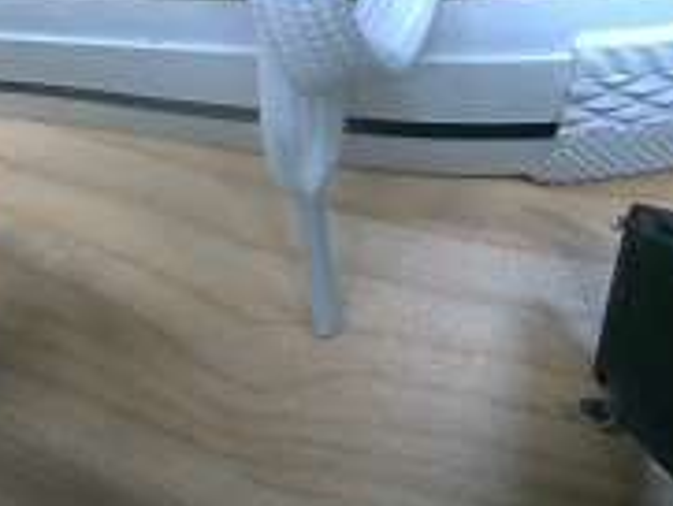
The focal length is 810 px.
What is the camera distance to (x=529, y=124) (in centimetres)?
10.6

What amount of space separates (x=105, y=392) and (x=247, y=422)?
18 mm

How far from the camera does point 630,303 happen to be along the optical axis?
0.293 feet

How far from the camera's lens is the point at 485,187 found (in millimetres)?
119

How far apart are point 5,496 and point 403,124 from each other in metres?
0.07

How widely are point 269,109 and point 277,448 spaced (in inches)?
1.61

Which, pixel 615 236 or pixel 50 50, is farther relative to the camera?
pixel 615 236

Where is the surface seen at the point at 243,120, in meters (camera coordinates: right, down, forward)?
(-0.013, -0.018, 0.107)

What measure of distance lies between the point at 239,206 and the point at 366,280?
2.0 centimetres

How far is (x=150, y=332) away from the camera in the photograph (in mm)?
103

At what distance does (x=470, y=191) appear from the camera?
11.9 cm

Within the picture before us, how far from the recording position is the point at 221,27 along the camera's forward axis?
3.64 inches

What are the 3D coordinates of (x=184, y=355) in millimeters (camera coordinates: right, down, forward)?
(-20, 13, 103)

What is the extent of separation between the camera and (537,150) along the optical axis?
0.364 ft

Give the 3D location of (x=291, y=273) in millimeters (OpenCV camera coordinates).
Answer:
(-6, 3, 110)

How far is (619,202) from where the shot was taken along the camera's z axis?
0.12 metres

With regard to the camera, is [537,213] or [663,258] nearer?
[663,258]

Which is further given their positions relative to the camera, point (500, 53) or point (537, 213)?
point (537, 213)

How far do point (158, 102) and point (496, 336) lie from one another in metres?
0.05

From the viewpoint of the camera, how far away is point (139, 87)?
0.332 ft
